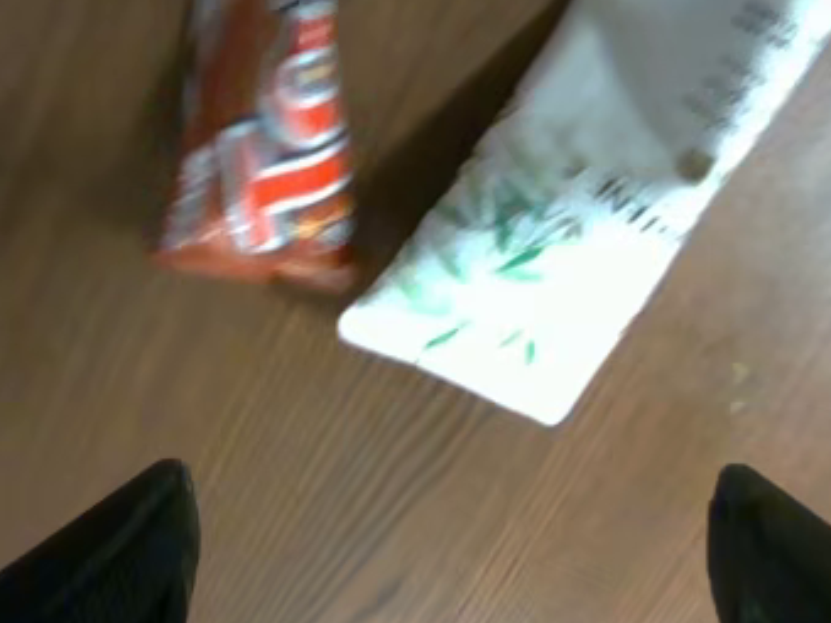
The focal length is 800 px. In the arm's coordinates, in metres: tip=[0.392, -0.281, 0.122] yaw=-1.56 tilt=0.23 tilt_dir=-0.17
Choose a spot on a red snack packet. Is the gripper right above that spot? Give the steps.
Red snack packet: pixel (273, 30)
Spot straight below the gripper: (432, 275)
Gap right in the image ~ -0.038 m
Gap up in the image ~ 0.058 m
Image right, in the arm's axes = (cos(yaw), sin(yaw)) = (cos(-1.56), sin(-1.56)) = (0.011, -1.000)
Image up, in the arm's axes = (-sin(yaw), cos(yaw)) = (1.000, 0.011)
Move = gap right * image right + gap up * image up = -0.038 * (0.011, -1.000) + 0.058 * (1.000, 0.011) = (0.058, 0.039) m
Goal = tip + move = (0.392, -0.281) + (0.058, 0.039) = (0.450, -0.242) m
Length of the move = sqrt(0.058**2 + 0.039**2) = 0.070 m
Lined up (within 0.02 m)? 0.070 >= 0.02, so no
